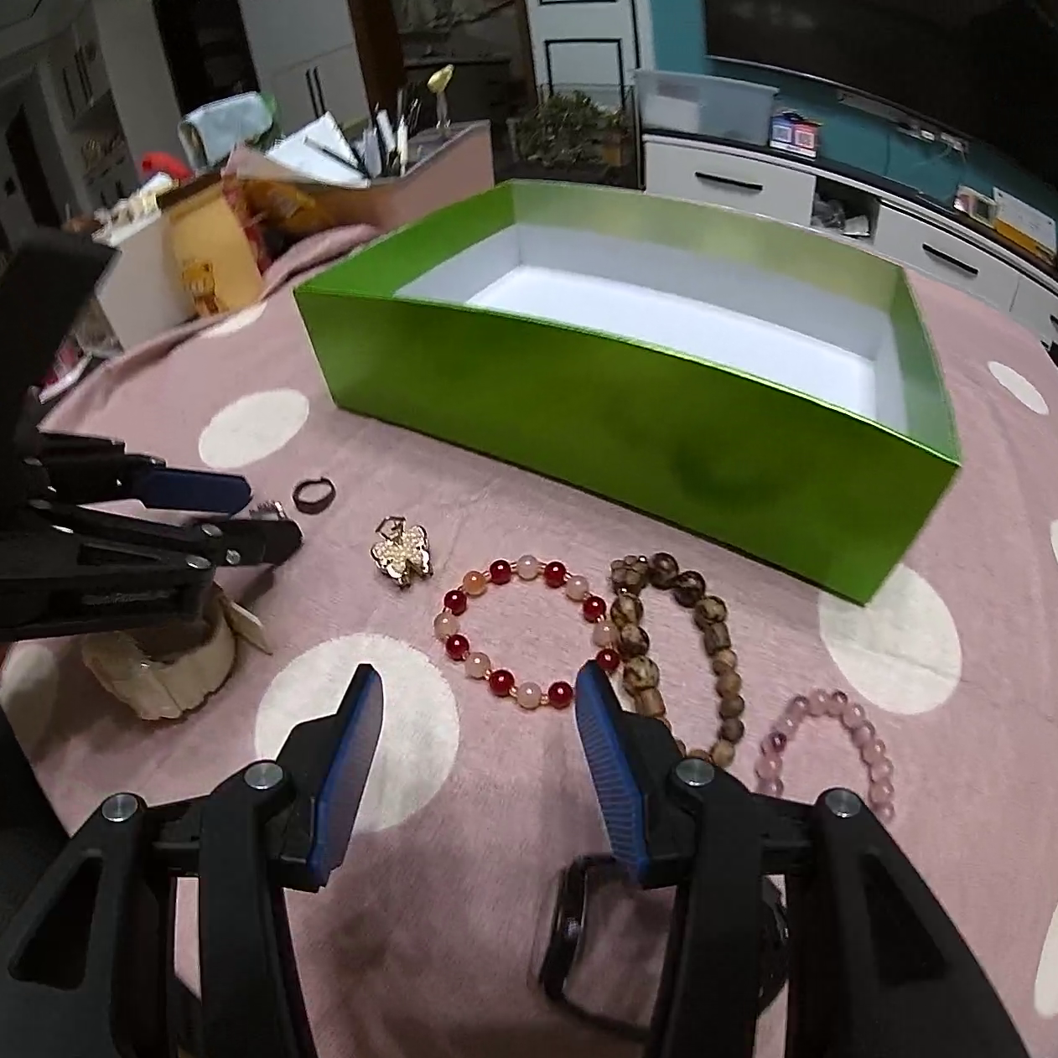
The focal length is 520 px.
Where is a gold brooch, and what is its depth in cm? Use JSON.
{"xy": [403, 550], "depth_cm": 18.4}
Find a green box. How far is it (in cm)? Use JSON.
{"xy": [580, 334], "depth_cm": 15.0}
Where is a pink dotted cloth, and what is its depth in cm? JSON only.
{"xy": [458, 925], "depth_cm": 11.5}
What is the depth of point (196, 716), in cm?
16.3
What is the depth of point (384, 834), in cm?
13.4
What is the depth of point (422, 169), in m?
0.419
